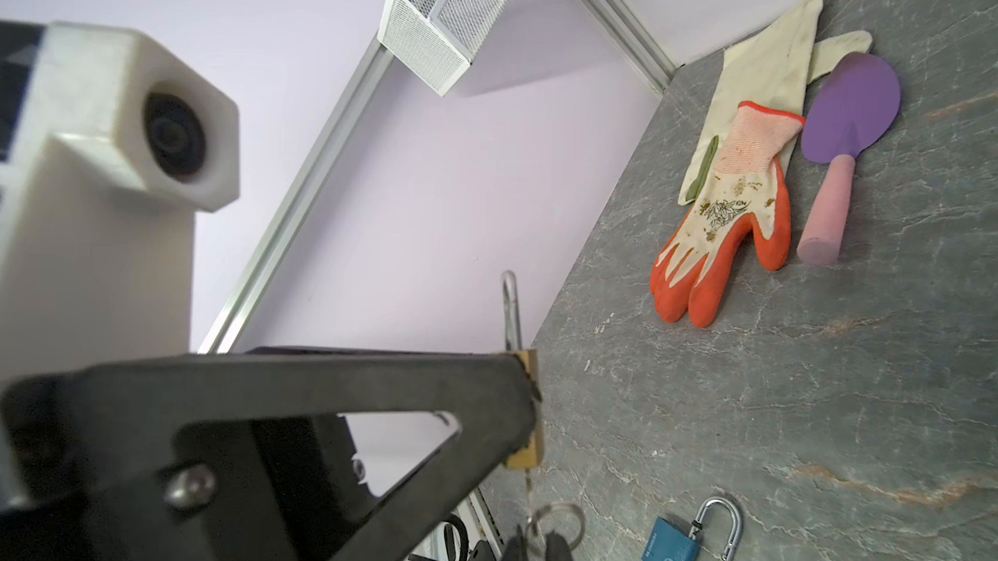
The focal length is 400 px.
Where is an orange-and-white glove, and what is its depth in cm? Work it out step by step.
Pixel: (742, 198)
Edge pixels: (690, 317), (798, 116)
Size in pixels = sqrt((798 - 690)**2 + (317 - 116)**2) = 228 px
Real size ~ 20.8 cm
Depth = focal length * real size / size in pixels = 400 * 20.8 / 228 = 36.5 cm
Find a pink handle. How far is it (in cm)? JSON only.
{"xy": [821, 239], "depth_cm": 28.5}
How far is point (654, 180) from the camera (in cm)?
57.4
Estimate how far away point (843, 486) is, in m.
0.245
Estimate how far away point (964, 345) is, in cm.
22.8
